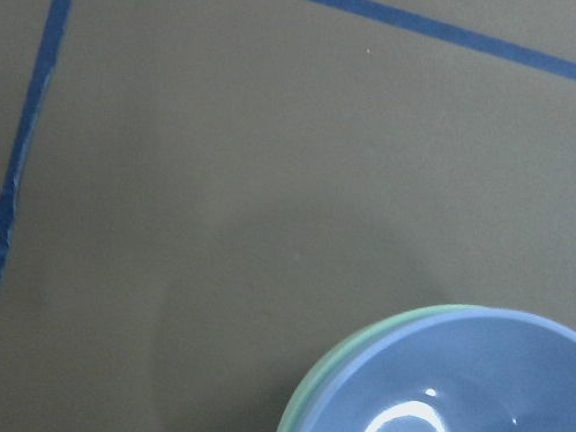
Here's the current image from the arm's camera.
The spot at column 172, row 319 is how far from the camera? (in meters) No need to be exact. It's roughly 0.25 meters from the lens.
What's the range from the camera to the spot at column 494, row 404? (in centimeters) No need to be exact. 25 centimeters.
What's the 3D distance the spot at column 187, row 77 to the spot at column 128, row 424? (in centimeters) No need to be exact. About 17 centimeters apart.
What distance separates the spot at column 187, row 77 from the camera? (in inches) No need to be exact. Somewhere near 10 inches.
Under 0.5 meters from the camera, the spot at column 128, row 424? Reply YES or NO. YES.
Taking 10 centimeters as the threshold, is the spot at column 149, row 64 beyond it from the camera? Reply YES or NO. YES.
